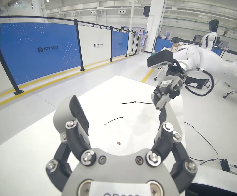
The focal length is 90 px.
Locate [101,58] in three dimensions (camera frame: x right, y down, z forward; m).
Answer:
(-0.632, -1.317, 2.898)

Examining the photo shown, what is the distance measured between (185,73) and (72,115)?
34.4cm

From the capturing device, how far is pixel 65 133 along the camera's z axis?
0.081m

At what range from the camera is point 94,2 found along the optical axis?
4.283 m

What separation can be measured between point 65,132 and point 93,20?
6.499 m

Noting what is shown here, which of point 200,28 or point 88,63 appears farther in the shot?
point 200,28

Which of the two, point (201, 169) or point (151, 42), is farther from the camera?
point (151, 42)

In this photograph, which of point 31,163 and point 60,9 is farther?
point 60,9

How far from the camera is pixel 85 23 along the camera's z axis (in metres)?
2.047

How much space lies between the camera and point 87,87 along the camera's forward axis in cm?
181.0

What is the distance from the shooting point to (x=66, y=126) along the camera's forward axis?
7.7 centimetres

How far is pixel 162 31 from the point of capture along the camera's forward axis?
4.480 m

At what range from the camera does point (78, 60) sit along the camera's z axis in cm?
226.1

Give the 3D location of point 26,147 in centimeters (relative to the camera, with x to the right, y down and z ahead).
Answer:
(-32.5, 17.0, 27.9)

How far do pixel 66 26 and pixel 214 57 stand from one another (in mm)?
2445

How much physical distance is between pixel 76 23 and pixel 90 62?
0.960 metres

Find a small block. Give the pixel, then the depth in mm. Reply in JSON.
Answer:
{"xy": [135, 102], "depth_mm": 548}

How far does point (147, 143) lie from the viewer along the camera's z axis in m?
0.345
